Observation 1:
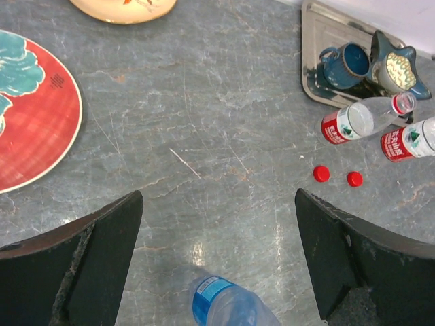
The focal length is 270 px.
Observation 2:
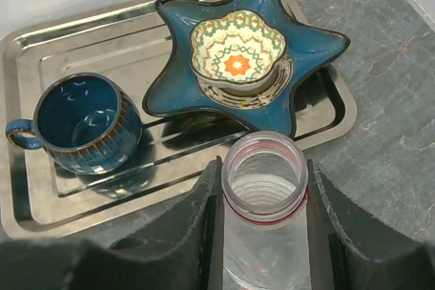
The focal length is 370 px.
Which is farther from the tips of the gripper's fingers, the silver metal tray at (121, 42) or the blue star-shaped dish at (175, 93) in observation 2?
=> the silver metal tray
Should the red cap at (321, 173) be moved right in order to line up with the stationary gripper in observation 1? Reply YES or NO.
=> NO
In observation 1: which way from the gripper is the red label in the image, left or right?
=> right
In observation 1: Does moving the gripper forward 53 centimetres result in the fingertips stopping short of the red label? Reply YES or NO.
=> NO
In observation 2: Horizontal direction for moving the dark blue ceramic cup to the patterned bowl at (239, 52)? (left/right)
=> right
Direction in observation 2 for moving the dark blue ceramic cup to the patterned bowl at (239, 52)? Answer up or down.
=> up
